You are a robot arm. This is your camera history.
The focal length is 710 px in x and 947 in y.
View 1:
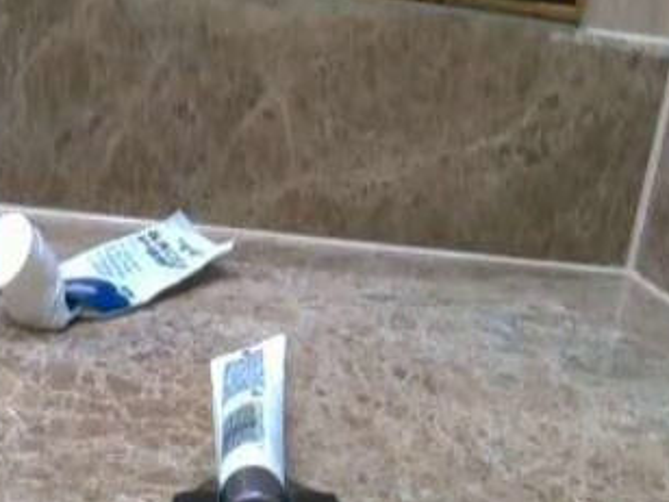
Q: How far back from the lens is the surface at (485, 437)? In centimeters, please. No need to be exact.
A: 31 cm
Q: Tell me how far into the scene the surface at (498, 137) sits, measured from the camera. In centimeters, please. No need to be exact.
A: 50 cm
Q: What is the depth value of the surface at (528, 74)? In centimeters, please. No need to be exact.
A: 49 cm
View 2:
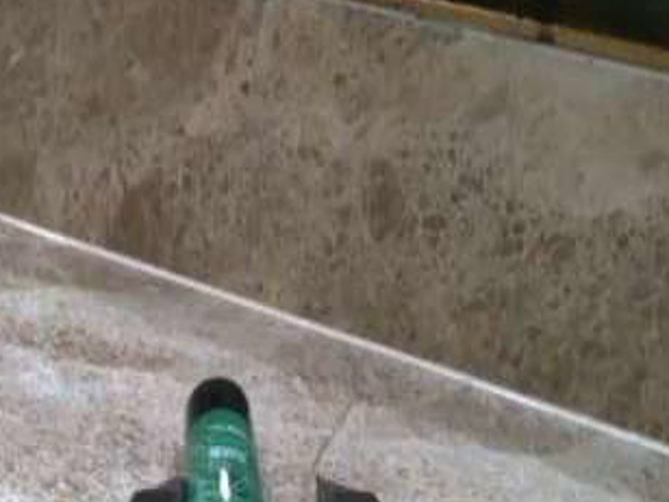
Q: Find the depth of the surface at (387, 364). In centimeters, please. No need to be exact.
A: 36 cm
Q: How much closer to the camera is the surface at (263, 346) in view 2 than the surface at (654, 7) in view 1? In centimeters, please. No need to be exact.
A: 17 cm
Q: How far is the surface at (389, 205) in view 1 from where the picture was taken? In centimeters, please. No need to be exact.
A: 49 cm
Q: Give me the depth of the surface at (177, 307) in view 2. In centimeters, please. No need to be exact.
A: 36 cm
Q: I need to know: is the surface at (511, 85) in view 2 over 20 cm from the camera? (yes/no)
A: yes
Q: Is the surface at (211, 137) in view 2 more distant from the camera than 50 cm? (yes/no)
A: no
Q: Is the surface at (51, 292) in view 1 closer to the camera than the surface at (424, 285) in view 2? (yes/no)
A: yes
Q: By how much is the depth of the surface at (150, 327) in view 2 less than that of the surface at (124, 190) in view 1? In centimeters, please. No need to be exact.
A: 10 cm
